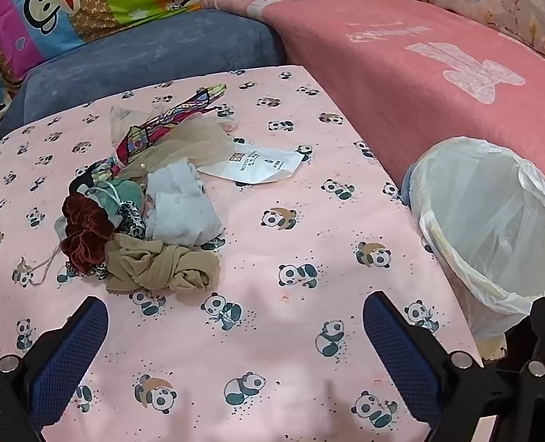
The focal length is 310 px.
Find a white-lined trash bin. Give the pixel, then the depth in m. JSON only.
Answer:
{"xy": [497, 225], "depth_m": 0.413}

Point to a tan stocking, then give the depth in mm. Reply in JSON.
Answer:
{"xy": [161, 268], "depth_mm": 250}

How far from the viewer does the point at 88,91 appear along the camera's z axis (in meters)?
0.585

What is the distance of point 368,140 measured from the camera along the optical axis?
25.14 inches

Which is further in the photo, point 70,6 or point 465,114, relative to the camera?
point 70,6

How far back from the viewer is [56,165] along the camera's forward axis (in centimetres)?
39.1

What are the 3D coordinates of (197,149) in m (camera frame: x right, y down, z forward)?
(-0.081, -0.079, 0.330)

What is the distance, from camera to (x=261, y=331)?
251 mm

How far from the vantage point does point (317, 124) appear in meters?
0.426

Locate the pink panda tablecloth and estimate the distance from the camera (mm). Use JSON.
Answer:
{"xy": [232, 383], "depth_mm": 222}

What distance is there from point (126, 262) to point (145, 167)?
0.387 ft

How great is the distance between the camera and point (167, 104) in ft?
1.553

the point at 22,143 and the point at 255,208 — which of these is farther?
the point at 22,143

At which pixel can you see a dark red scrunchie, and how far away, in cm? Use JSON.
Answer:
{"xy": [84, 233], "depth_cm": 24.2}

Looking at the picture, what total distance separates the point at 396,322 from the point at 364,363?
0.163m

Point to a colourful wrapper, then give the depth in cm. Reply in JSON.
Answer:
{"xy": [166, 121], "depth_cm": 33.0}

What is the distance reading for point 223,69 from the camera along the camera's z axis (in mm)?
759

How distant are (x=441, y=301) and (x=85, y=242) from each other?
0.328 metres

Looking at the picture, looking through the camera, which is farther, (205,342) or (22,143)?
(22,143)

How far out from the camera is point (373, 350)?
23.6cm

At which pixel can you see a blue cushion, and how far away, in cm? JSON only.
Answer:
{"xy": [151, 52], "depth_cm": 68.4}

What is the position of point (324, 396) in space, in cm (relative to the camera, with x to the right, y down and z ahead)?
(4.4, 13.7, 21.5)

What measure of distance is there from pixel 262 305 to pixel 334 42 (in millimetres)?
574
